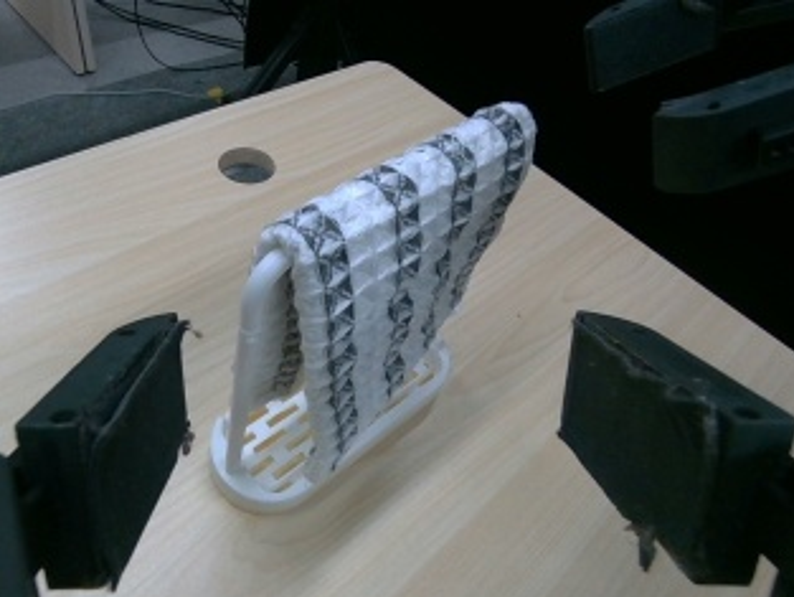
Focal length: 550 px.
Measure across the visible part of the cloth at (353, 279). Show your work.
Physical span ~ 15.1 cm
Edges: (263, 403), (471, 118)
Span in pixels = sqrt((471 - 263)**2 + (403 - 118)**2) = 353 px
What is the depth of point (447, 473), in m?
0.334
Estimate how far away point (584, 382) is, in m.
0.082
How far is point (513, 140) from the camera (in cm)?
21.9
